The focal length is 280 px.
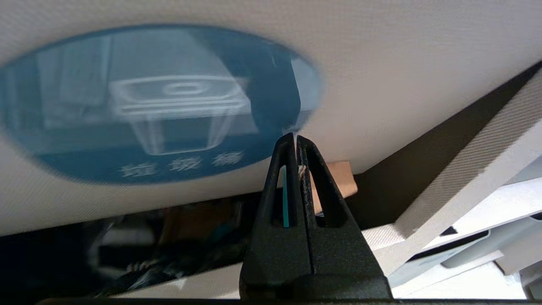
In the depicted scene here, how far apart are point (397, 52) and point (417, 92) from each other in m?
0.043

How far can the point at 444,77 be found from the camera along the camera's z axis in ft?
0.439

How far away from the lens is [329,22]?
85mm

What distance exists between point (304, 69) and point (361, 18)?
25 mm

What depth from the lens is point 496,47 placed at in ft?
0.396

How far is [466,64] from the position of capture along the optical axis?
12.8cm

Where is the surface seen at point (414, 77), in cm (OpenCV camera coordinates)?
(6.7, -3.6, 12.7)

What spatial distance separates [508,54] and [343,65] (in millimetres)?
90

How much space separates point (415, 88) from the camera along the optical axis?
0.136m

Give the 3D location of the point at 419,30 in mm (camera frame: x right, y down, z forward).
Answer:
(55, -46, 100)

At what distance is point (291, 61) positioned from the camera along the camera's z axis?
9.5 centimetres

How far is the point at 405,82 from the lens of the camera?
0.129 m

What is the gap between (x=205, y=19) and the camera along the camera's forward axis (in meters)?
0.075

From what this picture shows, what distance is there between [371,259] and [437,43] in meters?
0.090

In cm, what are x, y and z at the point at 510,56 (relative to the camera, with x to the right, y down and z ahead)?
(11.4, -4.7, 13.0)

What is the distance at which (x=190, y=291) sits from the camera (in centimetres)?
16.1

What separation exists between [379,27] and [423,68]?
43 mm
